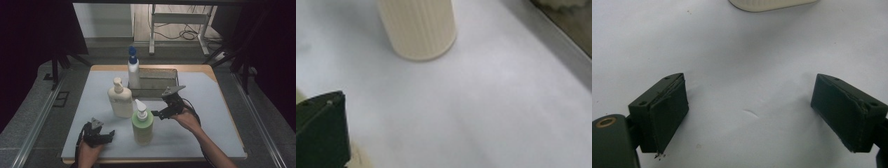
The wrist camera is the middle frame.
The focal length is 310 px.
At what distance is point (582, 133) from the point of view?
200mm

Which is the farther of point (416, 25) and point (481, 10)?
point (481, 10)

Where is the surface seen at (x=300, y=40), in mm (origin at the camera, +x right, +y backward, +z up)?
(-126, -281, 39)

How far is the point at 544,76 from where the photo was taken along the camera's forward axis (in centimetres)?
22.6

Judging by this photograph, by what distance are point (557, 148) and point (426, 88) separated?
10.4 cm

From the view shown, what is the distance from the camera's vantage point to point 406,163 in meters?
0.207

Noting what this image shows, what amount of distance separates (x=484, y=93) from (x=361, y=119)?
9.2 cm

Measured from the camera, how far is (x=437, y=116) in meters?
0.222

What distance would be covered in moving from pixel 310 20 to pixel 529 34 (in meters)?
0.199

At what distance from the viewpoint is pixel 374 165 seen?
210 mm

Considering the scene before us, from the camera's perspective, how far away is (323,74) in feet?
0.844

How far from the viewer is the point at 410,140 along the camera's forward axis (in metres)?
0.215

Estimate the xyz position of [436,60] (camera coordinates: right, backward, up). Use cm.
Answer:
(-0.6, -24.8, 1.9)

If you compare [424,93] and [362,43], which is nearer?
[424,93]

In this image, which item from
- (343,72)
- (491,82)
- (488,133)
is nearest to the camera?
(488,133)

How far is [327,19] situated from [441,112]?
0.148m

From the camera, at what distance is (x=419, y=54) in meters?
0.241

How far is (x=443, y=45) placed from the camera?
24.1 cm

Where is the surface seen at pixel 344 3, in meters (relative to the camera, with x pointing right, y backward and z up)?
(-0.094, -0.298, 0.076)

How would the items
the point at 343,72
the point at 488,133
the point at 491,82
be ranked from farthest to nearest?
1. the point at 343,72
2. the point at 491,82
3. the point at 488,133

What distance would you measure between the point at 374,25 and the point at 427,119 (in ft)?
0.351

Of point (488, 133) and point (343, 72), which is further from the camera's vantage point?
point (343, 72)

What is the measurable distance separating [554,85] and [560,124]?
0.031 meters
